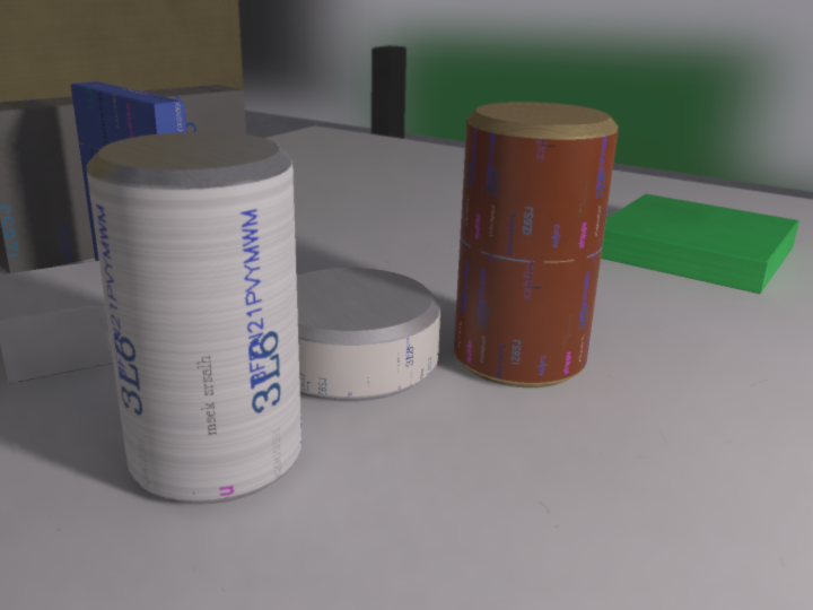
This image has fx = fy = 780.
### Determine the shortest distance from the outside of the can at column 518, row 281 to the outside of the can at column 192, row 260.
9 cm

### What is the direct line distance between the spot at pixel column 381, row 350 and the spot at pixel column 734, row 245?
28 cm

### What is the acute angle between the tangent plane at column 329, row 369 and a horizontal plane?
90 deg

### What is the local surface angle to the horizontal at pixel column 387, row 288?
0 deg

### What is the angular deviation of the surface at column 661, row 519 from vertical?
90 deg

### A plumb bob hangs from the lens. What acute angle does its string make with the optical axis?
67 deg

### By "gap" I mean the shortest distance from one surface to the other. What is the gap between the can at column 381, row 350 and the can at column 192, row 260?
2 cm

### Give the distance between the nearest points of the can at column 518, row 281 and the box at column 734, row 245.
14 cm

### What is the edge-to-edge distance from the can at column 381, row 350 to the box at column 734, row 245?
18 cm

